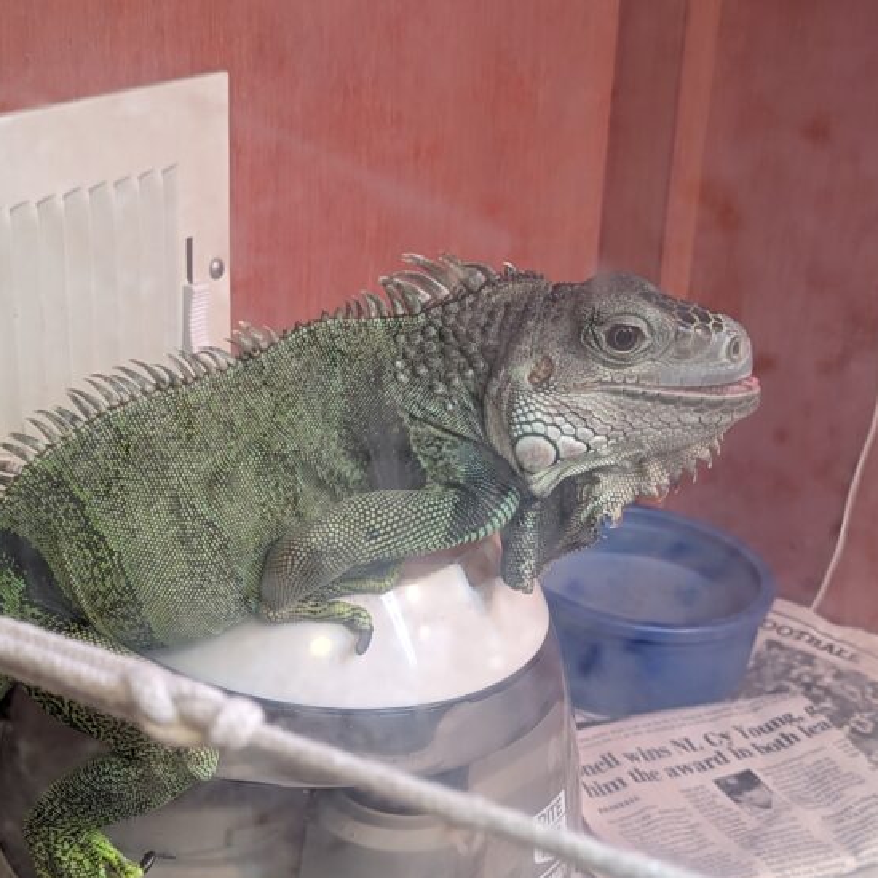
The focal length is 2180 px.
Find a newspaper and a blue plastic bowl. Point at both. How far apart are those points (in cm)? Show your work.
Newspaper: at (744, 795), depth ~ 109.5 cm
Blue plastic bowl: at (656, 613), depth ~ 120.7 cm
Offset across the image ~ 9.5 cm
Depth offset = 120.7 - 109.5 = 11.2 cm
Straight-line distance = sqrt(offset across the image**2 + depth offset**2) = sqrt(9.5**2 + 11.2**2) = 14.7 cm
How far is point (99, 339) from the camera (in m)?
1.001
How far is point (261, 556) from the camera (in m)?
0.942
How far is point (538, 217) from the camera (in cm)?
114.3
